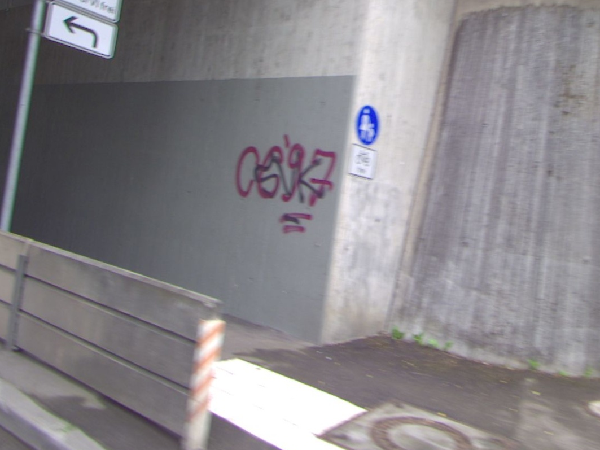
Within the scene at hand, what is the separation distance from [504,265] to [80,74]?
7.00m

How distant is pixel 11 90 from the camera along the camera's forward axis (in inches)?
426

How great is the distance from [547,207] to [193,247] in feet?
13.6

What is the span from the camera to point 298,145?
5957 mm

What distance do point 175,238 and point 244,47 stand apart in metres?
2.41

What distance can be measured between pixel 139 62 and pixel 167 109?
39.6 inches

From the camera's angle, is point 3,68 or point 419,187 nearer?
point 419,187

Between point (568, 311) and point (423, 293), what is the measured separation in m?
1.56

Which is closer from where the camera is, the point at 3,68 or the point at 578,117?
the point at 578,117

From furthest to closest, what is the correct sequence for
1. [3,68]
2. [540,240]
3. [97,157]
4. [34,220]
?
[3,68], [34,220], [97,157], [540,240]

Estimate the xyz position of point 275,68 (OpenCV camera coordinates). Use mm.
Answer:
(-253, -1672, 6284)

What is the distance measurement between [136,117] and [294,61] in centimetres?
292

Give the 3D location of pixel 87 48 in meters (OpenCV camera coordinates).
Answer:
(-1.96, -1.61, 5.67)

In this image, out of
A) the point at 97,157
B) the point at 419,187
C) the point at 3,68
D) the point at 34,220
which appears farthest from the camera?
the point at 3,68

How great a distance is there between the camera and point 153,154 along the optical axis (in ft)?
25.4

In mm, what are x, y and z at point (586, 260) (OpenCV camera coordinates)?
(2983, 365, 5420)

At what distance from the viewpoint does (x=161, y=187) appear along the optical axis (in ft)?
24.8

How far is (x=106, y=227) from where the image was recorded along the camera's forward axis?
27.4 feet

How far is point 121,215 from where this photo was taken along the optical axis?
8.13m

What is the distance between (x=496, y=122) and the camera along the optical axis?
595 centimetres

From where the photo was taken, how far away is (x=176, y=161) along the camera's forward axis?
741 cm

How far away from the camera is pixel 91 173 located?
8743mm

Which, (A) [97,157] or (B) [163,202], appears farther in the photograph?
(A) [97,157]
